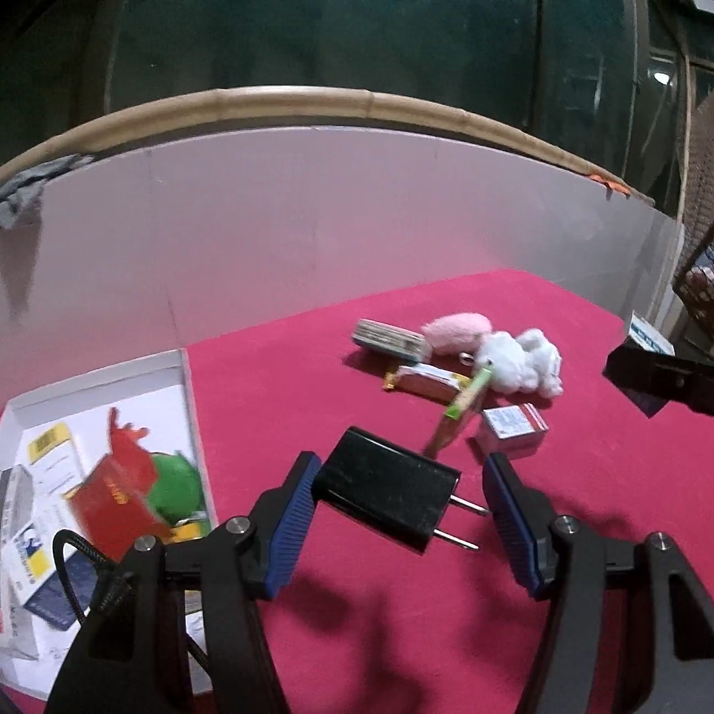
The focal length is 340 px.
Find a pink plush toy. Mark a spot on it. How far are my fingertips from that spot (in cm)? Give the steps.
Where the fingertips would meet: at (402, 457), depth: about 13.1 cm
Pink plush toy: at (457, 329), depth: about 34.9 cm
Ahead = object depth - fingertip depth = 34.9 - 13.1 = 21.8 cm
Right of the fingertips: about 5.8 cm
Down from the fingertips: about -7.6 cm
Distance = sqrt(ahead^2 + right^2 + down^2) = sqrt(21.8^2 + 5.8^2 + (-7.6)^2) = 23.8 cm
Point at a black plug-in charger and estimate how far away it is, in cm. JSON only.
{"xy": [386, 494], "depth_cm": 9.9}
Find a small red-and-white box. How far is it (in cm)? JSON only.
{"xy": [512, 431], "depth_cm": 25.4}
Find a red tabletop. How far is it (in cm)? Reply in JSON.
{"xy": [306, 395], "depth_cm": 31.6}
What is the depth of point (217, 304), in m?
0.369
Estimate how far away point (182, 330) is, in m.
0.354
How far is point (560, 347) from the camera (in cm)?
42.7
